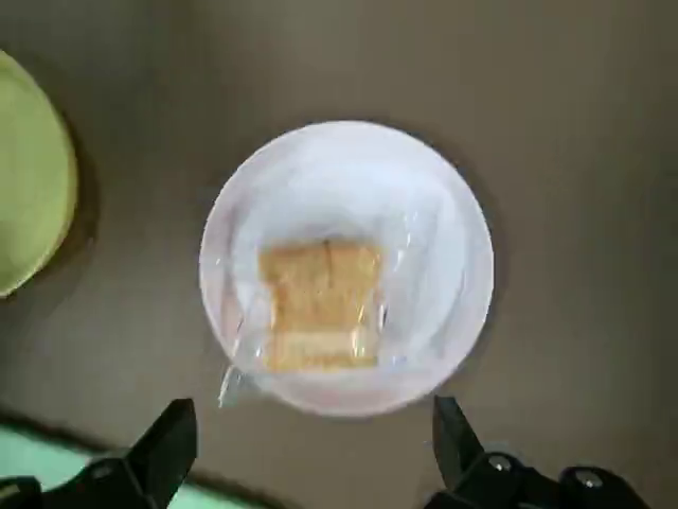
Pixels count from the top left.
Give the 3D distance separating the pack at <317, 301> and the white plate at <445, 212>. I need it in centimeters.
10 cm.
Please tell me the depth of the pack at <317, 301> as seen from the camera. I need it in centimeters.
27 cm.
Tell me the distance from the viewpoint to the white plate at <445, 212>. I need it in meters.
0.26 m.
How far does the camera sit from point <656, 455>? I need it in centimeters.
27 cm.
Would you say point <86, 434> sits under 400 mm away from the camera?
Yep.
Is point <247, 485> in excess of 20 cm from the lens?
Yep.
